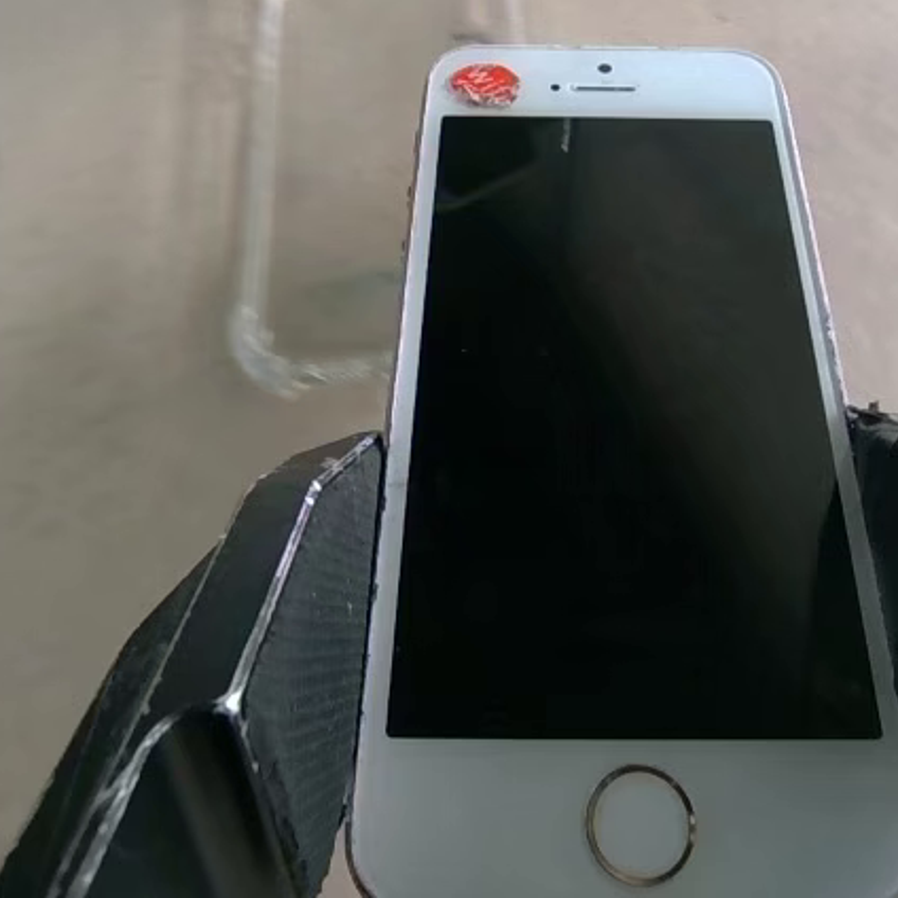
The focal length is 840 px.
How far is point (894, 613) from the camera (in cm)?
8.5
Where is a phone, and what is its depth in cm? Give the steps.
Position in the image: (621, 433)
Opposite edges: (386, 472), (854, 472)
Size in the image = 854 - 386 = 468 px
True size ≈ 5.3 cm
Depth = focal length × true size / size in the image = 840 × 5.3 / 468 = 9.5 cm
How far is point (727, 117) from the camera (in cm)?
12.3
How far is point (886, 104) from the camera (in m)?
0.178
